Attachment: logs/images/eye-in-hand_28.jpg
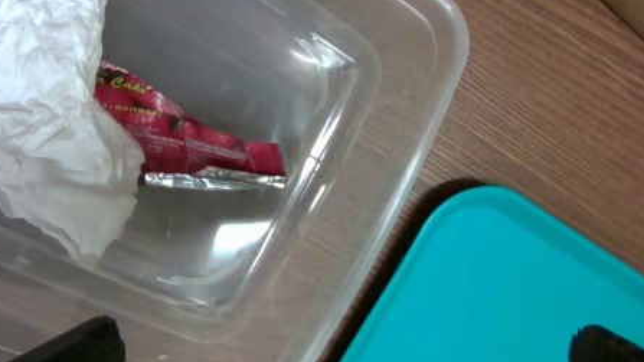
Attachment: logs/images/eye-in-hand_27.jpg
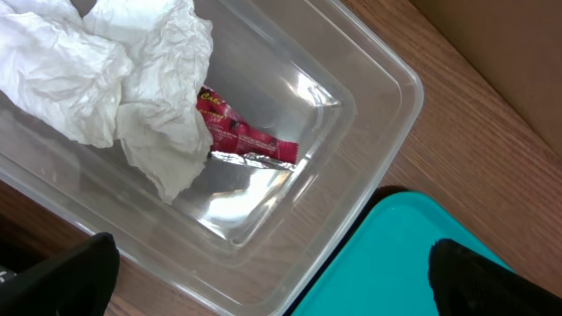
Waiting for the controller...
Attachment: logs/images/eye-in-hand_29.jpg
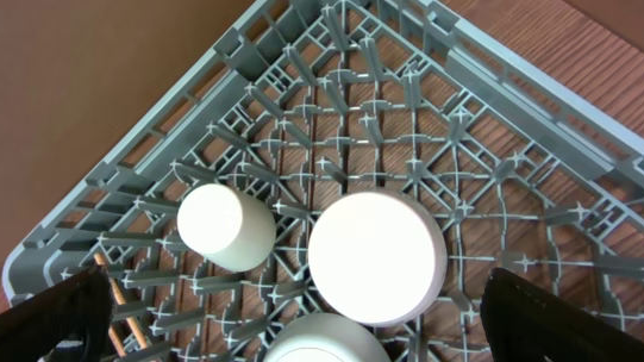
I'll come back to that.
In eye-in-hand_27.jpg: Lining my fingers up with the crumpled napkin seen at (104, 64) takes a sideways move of 119 mm to the left.
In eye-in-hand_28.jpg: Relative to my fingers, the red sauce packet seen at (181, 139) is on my left.
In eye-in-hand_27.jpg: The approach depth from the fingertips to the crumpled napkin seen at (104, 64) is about 155 mm.
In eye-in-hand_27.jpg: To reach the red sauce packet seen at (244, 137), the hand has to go left.
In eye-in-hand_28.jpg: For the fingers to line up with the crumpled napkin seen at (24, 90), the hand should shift 133 mm to the left.
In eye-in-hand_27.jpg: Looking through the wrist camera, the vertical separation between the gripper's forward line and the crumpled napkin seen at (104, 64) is 17 mm up.
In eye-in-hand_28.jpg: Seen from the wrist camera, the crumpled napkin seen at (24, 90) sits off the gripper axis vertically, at 20 mm up.
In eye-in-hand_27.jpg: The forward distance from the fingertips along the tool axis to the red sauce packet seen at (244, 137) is 158 mm.
